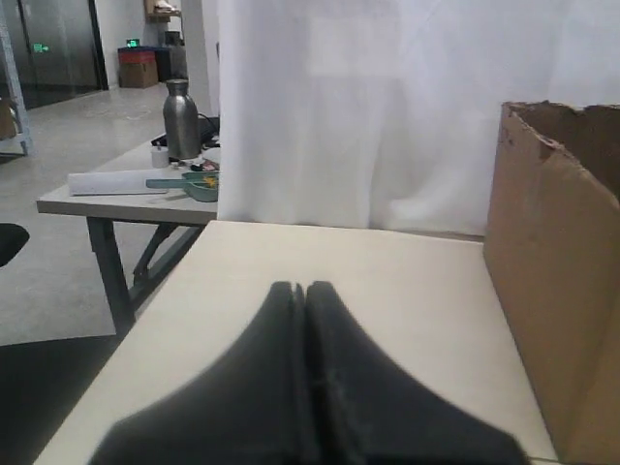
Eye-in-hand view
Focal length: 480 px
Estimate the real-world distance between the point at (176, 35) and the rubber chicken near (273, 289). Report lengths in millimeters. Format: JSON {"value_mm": null}
